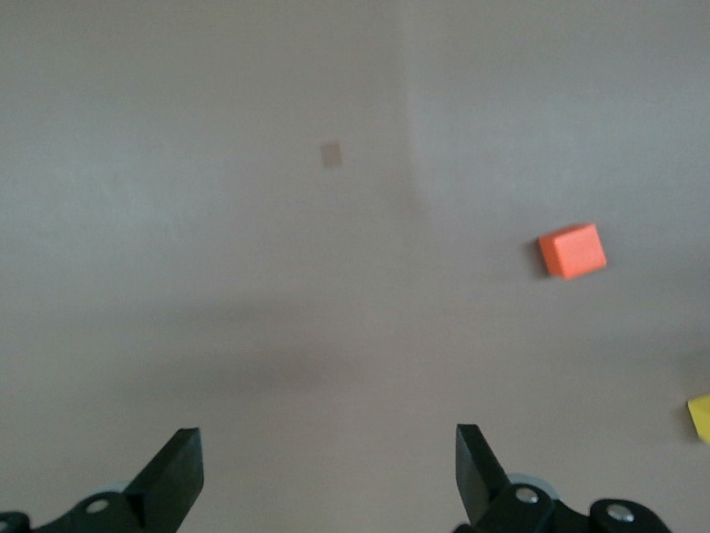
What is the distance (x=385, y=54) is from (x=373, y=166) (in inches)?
5.20

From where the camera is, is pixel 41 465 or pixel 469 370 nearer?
pixel 469 370

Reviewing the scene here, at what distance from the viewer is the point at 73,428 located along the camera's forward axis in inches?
23.16

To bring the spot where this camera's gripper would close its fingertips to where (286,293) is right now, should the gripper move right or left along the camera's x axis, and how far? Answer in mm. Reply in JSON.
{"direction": "left", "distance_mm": 82}

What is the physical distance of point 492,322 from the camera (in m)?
0.541

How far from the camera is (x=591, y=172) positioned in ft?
1.689

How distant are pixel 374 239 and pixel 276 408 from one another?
10.13 inches

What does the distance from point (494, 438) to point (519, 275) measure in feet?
0.700

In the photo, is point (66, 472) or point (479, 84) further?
point (66, 472)

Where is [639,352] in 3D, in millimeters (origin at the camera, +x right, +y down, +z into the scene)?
(352, 102, 534)

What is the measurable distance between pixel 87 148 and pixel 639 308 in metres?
0.726

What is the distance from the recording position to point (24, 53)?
538mm

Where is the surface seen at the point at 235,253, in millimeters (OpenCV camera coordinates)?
(-157, -22, 550)

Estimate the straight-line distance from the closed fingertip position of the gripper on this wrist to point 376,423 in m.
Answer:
0.423

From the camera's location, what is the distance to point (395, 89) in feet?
1.697

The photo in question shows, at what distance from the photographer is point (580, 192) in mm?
518

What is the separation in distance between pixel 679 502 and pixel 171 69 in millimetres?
848

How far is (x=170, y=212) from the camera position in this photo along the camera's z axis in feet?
1.801

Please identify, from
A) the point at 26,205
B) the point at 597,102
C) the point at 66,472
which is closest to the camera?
the point at 597,102

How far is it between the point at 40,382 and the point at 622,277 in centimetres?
77.8

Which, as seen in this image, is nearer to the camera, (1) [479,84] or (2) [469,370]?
(1) [479,84]

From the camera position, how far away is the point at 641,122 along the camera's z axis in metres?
0.506

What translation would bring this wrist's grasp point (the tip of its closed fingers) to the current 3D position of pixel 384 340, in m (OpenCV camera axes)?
(0.043, 0.026, 0.386)

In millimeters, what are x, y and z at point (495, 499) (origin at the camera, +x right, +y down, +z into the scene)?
(36, 59, 111)

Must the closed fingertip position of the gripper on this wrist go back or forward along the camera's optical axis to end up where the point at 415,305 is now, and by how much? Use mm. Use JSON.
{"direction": "forward", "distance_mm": 380}

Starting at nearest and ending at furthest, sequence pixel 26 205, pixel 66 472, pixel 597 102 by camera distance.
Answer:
pixel 597 102, pixel 26 205, pixel 66 472

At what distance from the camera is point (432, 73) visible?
1.684 ft
